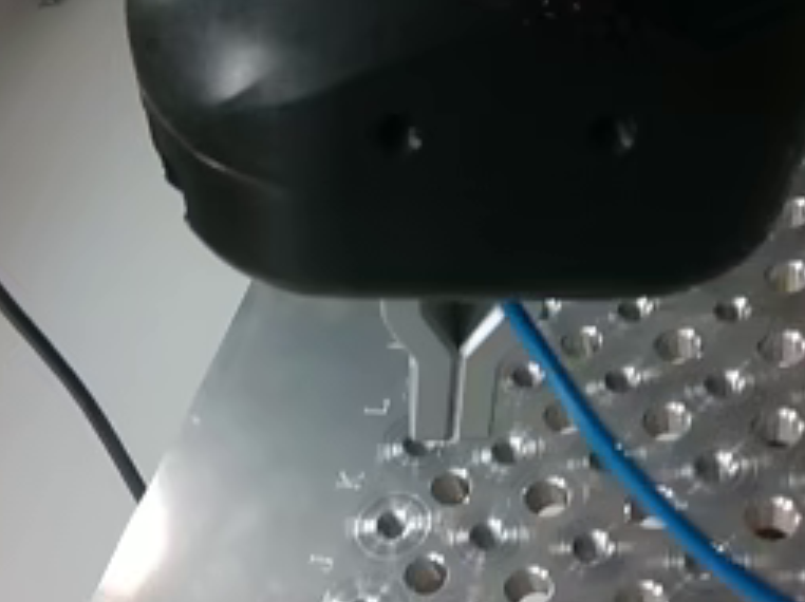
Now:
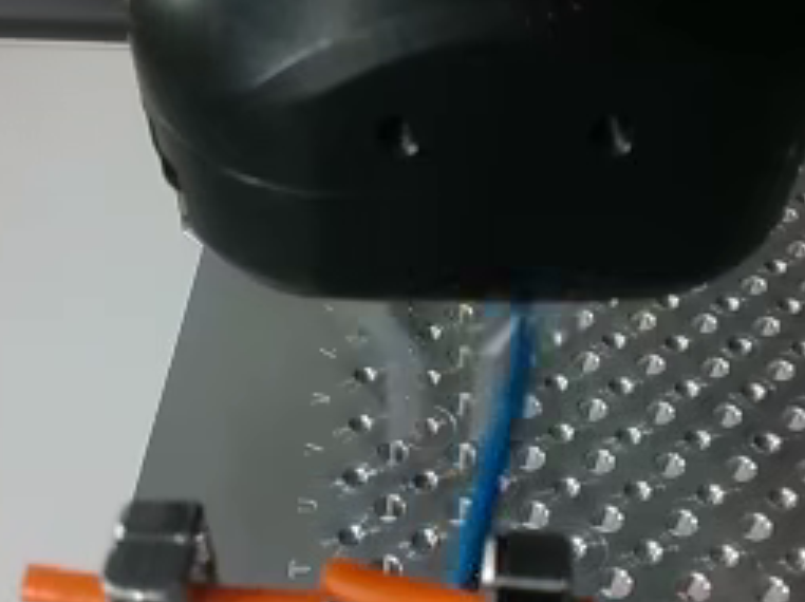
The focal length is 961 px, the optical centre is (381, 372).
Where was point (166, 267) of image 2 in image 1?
out of view
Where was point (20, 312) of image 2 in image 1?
out of view
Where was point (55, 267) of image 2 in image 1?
out of view
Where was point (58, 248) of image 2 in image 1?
out of view
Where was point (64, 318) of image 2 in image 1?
out of view
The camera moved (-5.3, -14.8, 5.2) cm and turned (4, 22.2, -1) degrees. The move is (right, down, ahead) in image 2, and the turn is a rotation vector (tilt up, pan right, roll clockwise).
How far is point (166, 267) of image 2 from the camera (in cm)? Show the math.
Same point in image 1: out of view, so can't triangulate
Estimated depth: about 35.4 cm
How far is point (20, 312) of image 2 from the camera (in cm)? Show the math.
Same point in image 1: out of view, so can't triangulate
Estimated depth: about 33.8 cm
